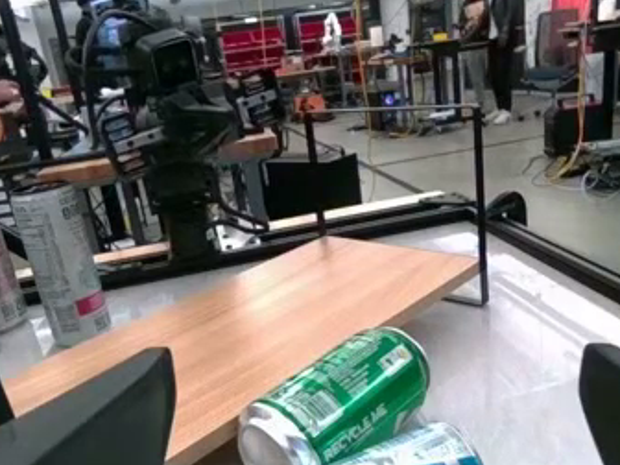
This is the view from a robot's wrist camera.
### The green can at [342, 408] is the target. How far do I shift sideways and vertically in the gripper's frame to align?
0.001 m to the right, 0.135 m down

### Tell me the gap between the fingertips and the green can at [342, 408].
approximately 0.243 m

